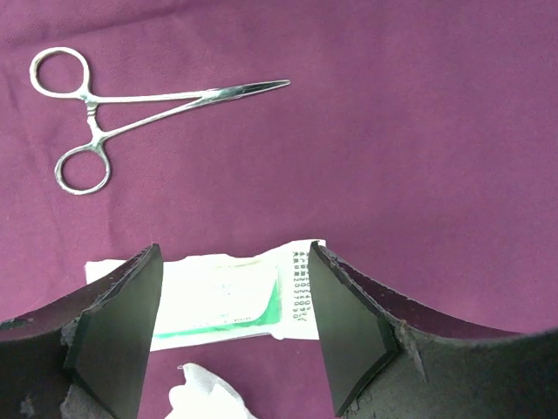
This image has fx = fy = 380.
The gap from the gripper tips to the cloth seen at 424,154 is around 12.3 centimetres.
